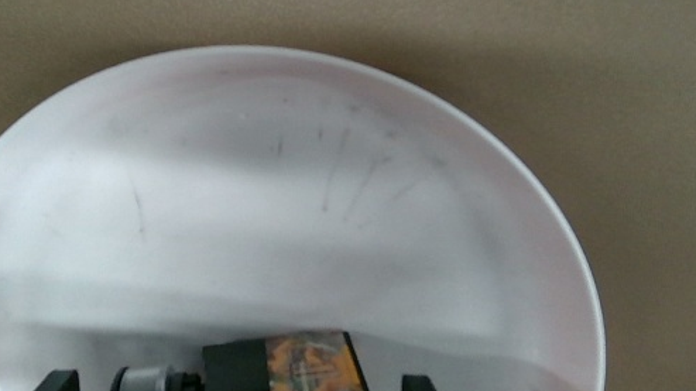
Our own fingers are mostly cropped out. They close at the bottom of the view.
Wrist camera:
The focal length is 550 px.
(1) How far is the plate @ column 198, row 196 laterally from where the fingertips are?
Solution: Left: 12 mm
